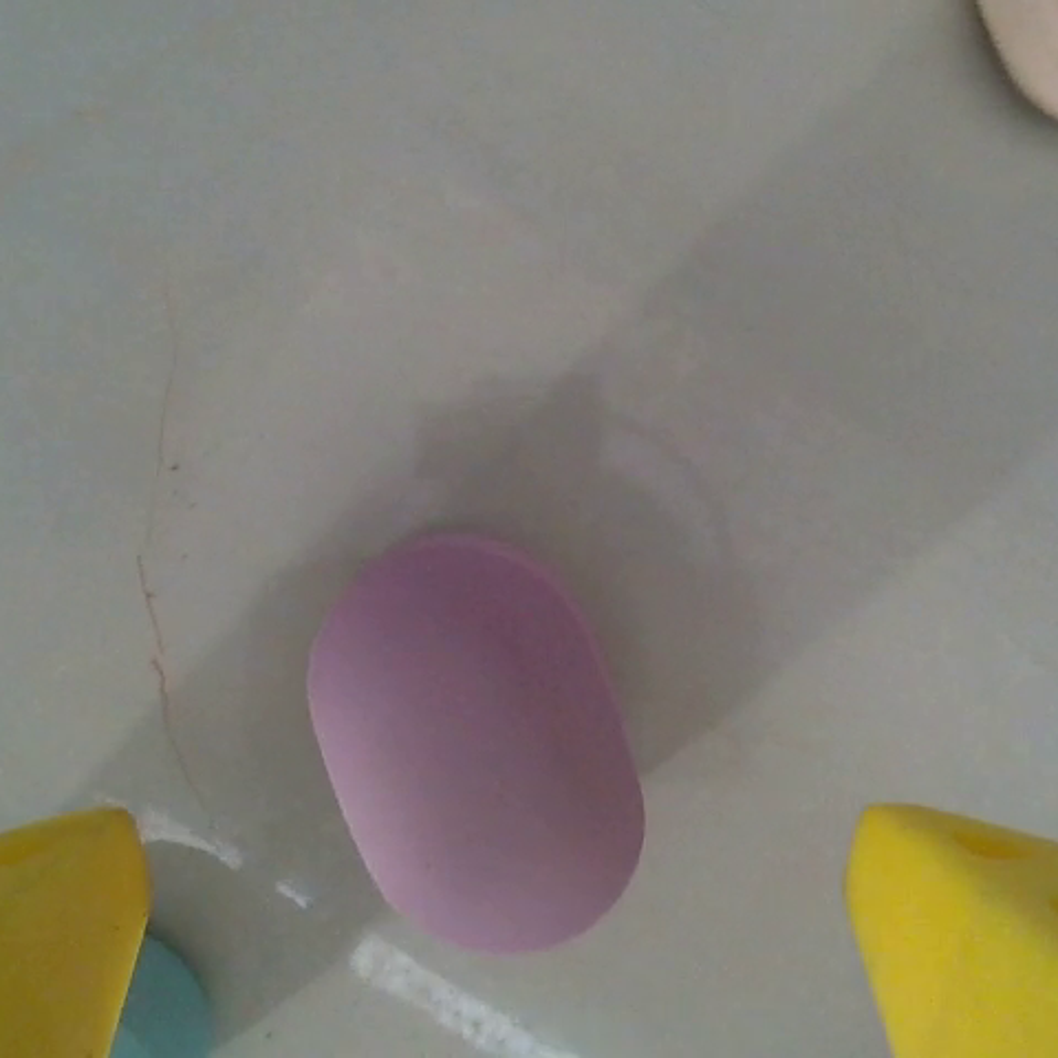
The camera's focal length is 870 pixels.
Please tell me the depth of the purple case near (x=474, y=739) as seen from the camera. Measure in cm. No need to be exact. 11 cm
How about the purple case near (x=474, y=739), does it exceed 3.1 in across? no
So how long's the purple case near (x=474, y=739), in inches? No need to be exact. 2 in
